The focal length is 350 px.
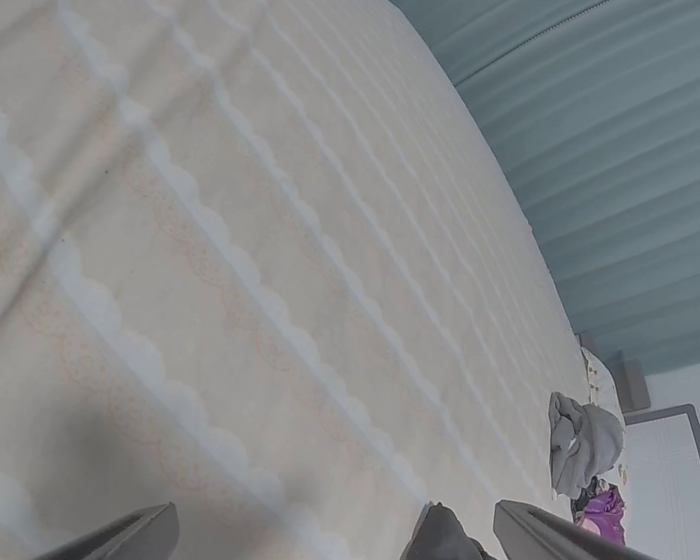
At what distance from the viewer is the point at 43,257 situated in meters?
0.11

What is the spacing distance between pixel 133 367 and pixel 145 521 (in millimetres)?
74

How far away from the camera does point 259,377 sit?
0.551ft

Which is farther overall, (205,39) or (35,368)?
(205,39)

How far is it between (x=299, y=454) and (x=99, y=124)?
0.20 meters

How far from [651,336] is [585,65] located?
1.29m

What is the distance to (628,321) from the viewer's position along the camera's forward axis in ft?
4.75

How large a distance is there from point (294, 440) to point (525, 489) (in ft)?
1.30

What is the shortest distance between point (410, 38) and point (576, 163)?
0.86 meters

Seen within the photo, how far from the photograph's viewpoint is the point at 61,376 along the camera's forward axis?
0.10 metres

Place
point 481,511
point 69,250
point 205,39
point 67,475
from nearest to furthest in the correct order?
point 67,475 → point 69,250 → point 205,39 → point 481,511

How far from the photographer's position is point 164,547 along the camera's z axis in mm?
69

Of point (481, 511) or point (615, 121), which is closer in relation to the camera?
point (481, 511)

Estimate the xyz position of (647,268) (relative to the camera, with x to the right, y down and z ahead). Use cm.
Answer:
(134.6, -10.8, 130.1)

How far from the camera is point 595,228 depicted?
1.36 m

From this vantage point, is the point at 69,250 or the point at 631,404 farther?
the point at 631,404

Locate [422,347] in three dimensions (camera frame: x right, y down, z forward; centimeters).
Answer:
(6.4, 5.8, 29.7)

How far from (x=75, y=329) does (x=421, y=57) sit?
41.64 inches

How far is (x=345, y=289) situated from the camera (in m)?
0.25

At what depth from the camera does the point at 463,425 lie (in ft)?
1.00

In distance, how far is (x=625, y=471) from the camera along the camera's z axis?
816mm

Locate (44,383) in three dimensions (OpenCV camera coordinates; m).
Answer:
(-0.113, 0.033, 0.096)

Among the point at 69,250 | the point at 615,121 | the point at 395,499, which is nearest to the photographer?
the point at 69,250
